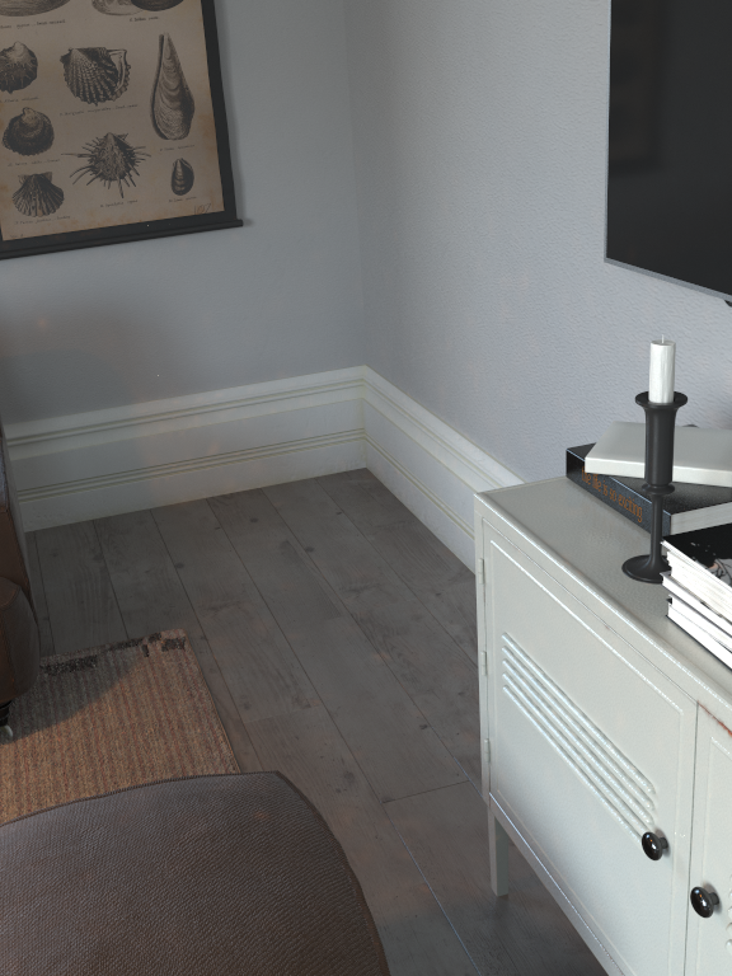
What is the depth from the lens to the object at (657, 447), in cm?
137.9
